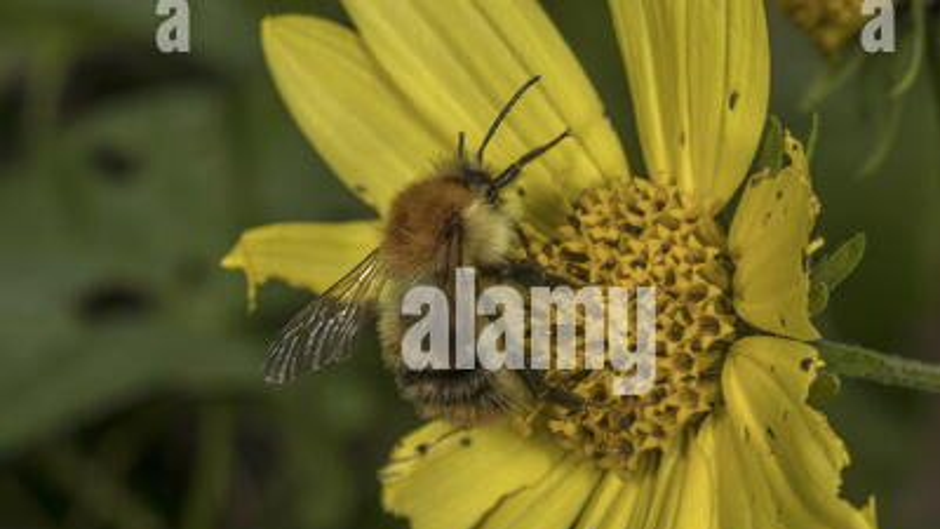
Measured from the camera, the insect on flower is 0.134m away.
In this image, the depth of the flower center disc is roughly 0.140m.
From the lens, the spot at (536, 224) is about 0.147m away.
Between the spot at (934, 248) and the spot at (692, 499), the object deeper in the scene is the spot at (934, 248).
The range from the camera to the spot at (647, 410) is 0.141m.
